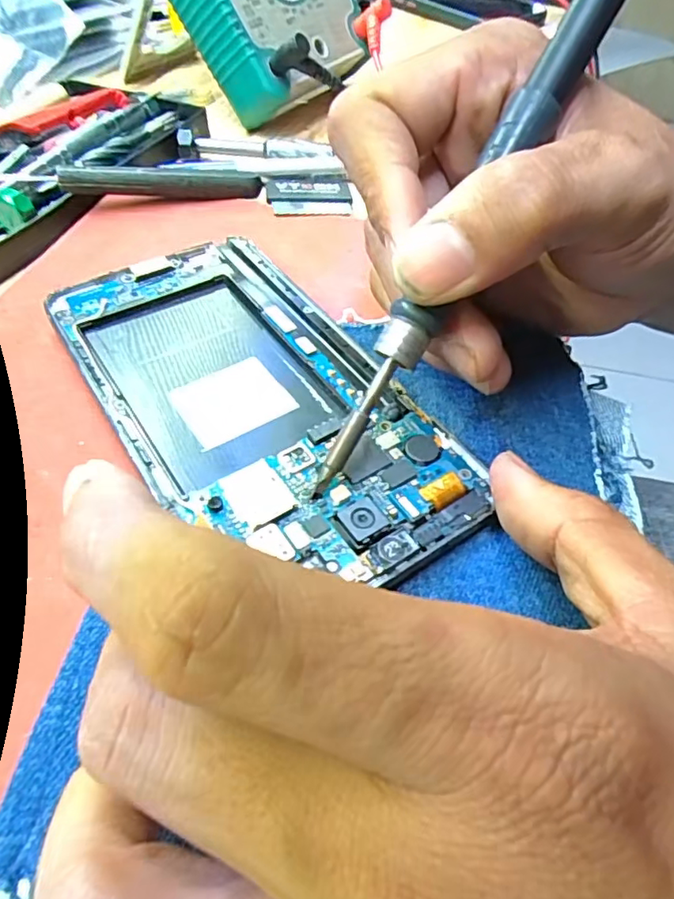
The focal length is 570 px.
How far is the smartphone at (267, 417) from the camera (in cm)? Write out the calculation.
Edge pixels: (101, 276), (408, 578)
Real size parallel to the image plane ≈ 13.0 cm
Size in pixels = √((408 - 101)² + (578 - 276)²) = 431 px
Distance from the camera = focal length · real size / size in pixels = 570 · 13.0 / 431 = 17.2 cm
